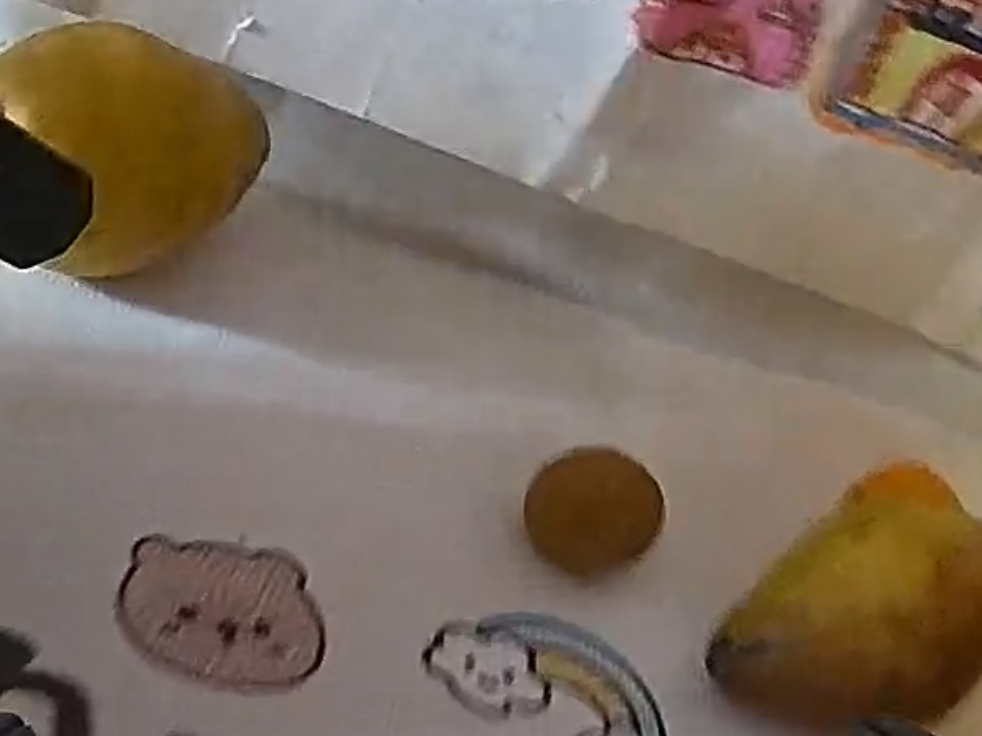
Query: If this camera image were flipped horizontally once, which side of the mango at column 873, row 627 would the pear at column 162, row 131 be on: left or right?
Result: right
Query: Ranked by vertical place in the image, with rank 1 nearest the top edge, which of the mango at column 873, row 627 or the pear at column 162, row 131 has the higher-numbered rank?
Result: the mango
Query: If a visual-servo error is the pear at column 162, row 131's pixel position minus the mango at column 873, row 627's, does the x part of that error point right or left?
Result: left
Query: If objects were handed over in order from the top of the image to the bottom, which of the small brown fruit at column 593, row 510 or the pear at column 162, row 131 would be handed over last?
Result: the small brown fruit
